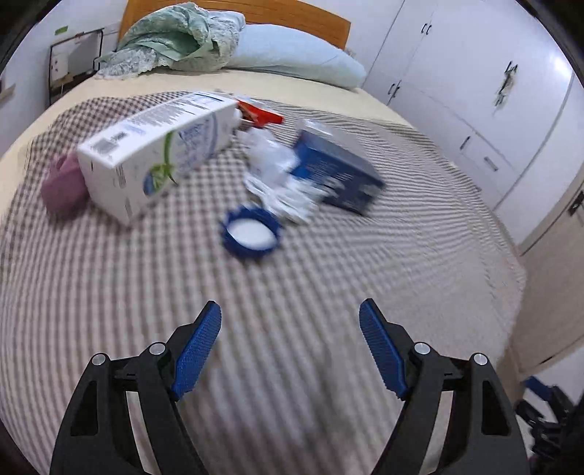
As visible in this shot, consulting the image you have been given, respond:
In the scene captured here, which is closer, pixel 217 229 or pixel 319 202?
pixel 217 229

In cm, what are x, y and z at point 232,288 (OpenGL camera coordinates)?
(-4.3, -3.3, -16.9)

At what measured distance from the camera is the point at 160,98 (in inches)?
13.93

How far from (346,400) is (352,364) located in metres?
0.031

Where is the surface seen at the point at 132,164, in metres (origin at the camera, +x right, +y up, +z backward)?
(-0.123, 0.064, -0.139)

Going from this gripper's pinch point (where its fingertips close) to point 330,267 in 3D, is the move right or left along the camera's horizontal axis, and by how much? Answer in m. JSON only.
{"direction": "right", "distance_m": 0.041}

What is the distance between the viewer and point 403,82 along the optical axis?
1341mm

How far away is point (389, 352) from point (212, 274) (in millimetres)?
139

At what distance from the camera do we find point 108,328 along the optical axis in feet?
0.378

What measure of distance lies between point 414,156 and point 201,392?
0.775 meters

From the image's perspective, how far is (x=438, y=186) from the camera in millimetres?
510

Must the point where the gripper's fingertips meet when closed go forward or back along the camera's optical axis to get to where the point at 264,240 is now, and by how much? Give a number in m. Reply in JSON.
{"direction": "forward", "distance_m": 0.069}

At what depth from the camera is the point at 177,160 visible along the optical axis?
0.199 meters

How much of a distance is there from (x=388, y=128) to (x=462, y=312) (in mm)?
727

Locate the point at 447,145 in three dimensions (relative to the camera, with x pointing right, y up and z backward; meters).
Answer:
(1.122, 0.710, -1.176)

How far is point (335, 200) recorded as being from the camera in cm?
27.3

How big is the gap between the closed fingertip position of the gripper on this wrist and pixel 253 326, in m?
0.042

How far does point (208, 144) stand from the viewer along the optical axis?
0.240 meters

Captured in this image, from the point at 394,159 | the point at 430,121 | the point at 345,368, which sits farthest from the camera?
the point at 430,121

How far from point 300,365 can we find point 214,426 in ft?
0.246

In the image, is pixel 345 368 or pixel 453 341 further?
pixel 453 341

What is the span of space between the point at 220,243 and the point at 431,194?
49.5 cm

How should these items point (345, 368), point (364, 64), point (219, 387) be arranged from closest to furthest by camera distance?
1. point (219, 387)
2. point (345, 368)
3. point (364, 64)

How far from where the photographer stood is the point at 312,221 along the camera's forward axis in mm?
246

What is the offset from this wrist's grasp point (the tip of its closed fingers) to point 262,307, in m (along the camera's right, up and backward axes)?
(-0.019, -0.012, -0.036)

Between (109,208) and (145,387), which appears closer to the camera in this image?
(145,387)

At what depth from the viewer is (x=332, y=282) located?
7.95 inches
